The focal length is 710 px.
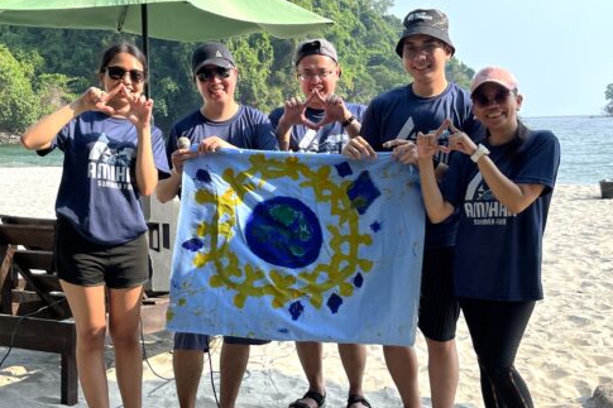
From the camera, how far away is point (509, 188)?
301cm

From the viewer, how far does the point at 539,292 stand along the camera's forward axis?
10.3ft

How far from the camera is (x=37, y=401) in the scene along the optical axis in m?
4.43

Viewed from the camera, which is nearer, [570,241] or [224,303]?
[224,303]

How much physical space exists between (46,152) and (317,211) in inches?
54.7

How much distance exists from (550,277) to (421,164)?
18.6 feet

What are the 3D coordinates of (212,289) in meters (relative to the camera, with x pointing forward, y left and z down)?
(3.65, 0.48, 0.44)

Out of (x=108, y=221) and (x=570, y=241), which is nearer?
(x=108, y=221)

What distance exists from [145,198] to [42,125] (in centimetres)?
209

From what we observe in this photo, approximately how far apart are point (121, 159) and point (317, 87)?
1.17 metres

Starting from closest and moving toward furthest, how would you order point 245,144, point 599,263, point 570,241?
point 245,144 < point 599,263 < point 570,241

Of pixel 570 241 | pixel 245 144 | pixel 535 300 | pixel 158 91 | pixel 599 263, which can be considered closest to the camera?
pixel 535 300

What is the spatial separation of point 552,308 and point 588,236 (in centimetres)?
482

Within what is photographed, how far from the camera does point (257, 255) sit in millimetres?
3720

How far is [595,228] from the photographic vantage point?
12.2 meters

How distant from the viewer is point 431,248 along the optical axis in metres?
3.58

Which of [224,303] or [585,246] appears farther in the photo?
[585,246]

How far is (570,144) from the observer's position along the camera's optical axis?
7022cm

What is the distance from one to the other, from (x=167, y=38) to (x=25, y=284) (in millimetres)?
2566

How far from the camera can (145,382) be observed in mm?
4843

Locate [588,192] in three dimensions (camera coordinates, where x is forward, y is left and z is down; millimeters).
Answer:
(19007, -7396, -293)

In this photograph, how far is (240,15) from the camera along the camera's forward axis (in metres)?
4.55

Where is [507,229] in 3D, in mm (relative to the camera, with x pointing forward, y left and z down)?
(3158, -881, 112)
